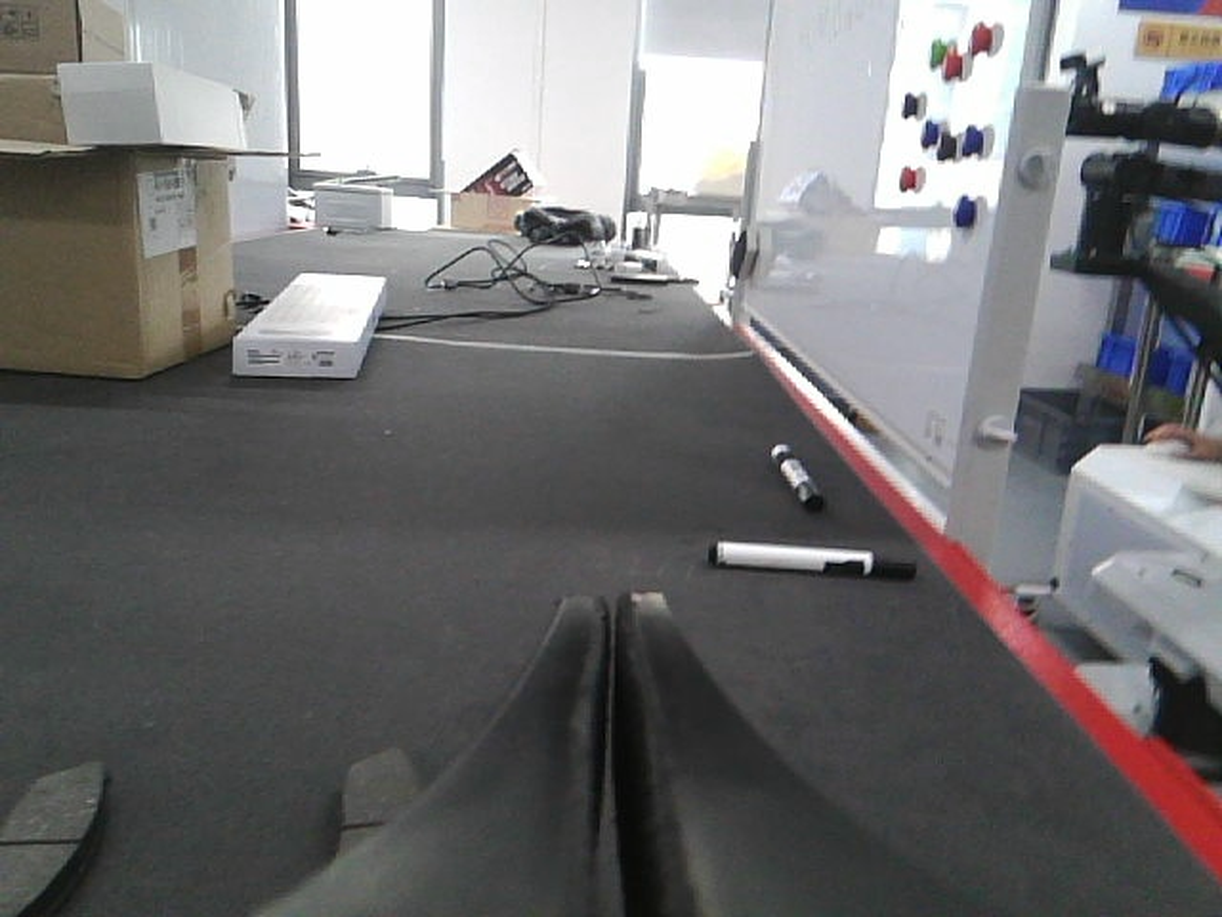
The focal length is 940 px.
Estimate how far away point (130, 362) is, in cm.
106.4
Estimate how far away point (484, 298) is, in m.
1.865
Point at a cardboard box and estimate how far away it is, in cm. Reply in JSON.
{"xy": [117, 104], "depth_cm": 92.5}
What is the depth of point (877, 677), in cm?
53.7
